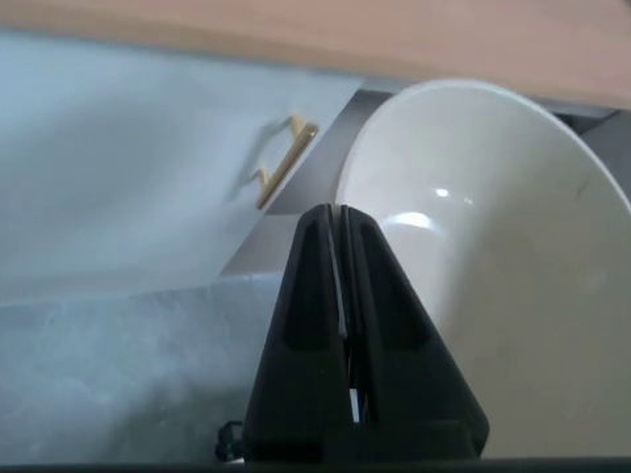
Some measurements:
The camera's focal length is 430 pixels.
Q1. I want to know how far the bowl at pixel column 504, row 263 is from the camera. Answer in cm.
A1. About 19.6 centimetres.

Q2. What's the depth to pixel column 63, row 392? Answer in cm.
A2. About 77.2 centimetres.

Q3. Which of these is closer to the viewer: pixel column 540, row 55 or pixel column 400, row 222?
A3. Pixel column 400, row 222.

